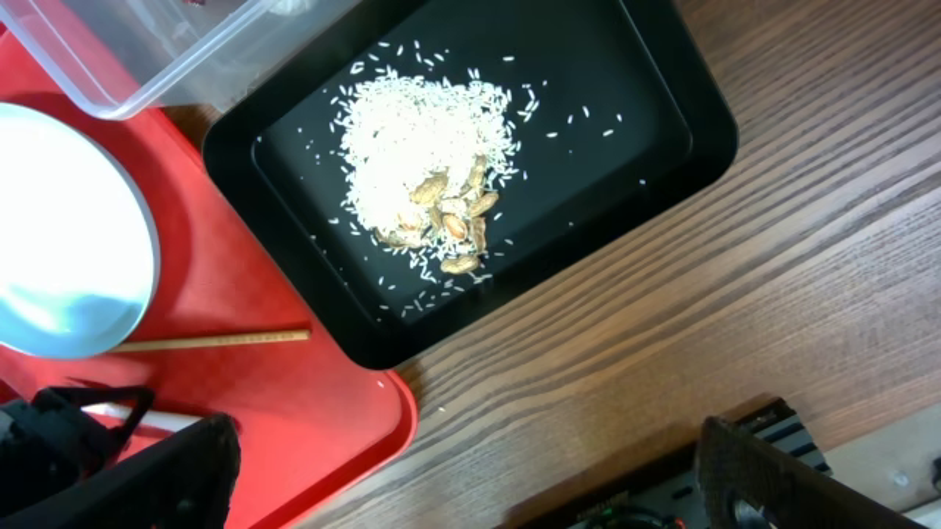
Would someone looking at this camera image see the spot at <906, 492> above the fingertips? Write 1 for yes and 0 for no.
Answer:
0.
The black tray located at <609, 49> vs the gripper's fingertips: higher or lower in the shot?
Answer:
In the shot, the black tray located at <609, 49> appears higher than the gripper's fingertips.
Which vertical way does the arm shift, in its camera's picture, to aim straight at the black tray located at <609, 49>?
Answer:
Judging by the wrist camera, the tool tip reaches alignment with the black tray located at <609, 49> by moving up.
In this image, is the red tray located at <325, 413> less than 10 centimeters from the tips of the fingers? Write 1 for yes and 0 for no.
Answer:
0
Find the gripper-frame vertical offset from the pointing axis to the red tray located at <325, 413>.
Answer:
The gripper's vertical error to the red tray located at <325, 413>, expressed in its own frame, is 19.3 centimeters down.
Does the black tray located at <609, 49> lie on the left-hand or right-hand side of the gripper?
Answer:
Relative to the gripper, the black tray located at <609, 49> is on the right.
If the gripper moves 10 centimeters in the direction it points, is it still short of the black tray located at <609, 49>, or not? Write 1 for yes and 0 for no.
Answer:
1
